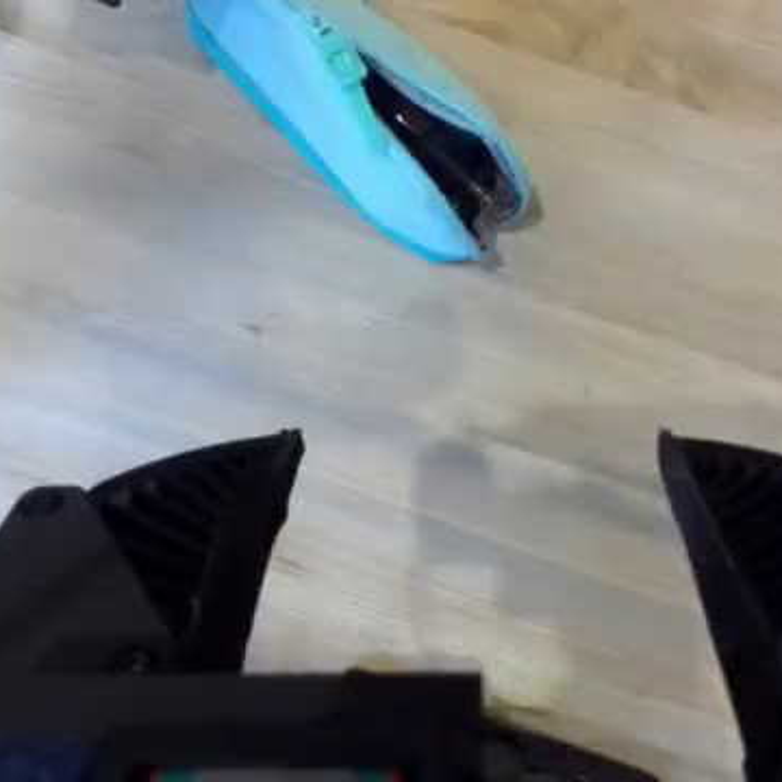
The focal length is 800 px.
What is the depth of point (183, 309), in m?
0.481
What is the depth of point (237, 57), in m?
0.443
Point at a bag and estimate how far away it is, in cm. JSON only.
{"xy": [346, 109], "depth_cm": 38.8}
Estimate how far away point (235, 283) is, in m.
0.481
